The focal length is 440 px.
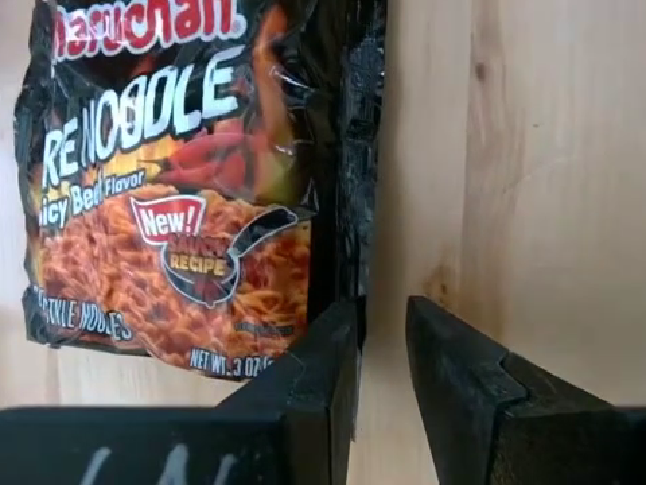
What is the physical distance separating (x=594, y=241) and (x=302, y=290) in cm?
6.7

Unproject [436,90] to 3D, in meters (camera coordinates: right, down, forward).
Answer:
(0.029, -0.038, 0.109)

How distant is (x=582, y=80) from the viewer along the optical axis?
9.3 centimetres

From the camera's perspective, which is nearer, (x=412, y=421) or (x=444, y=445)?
(x=444, y=445)

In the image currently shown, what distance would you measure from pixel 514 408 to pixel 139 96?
0.111 meters

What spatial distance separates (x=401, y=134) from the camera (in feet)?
0.374

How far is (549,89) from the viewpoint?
9.6cm

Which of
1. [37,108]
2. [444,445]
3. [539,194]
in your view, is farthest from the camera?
[37,108]

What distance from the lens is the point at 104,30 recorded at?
0.124 metres

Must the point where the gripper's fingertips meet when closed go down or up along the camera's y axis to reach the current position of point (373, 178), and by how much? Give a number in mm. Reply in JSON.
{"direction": "up", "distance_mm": 36}

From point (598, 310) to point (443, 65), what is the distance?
0.226 feet

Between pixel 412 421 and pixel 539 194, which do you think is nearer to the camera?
pixel 539 194

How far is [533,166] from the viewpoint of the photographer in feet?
0.325

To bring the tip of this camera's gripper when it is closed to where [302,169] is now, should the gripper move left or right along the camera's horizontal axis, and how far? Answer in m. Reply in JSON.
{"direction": "left", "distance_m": 0.020}

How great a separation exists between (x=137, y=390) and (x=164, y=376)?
0.018 metres

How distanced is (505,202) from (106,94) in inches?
4.32

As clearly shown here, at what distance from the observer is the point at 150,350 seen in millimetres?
125

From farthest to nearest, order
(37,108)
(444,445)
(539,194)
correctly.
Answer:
(37,108) > (539,194) > (444,445)

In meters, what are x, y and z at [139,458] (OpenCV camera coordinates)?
(-0.015, 0.018, 0.036)

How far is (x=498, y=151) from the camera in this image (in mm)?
102

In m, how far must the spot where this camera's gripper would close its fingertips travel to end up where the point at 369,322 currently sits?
0.015

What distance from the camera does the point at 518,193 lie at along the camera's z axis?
0.332ft

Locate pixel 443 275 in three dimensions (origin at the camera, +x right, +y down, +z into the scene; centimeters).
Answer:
(3.1, 0.9, 11.2)

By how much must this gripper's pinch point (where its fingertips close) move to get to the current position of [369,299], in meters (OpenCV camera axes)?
(-0.002, -0.004, 0.014)

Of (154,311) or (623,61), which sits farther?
(154,311)

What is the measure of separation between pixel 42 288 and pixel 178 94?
90 mm

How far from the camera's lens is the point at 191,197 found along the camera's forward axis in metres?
0.107
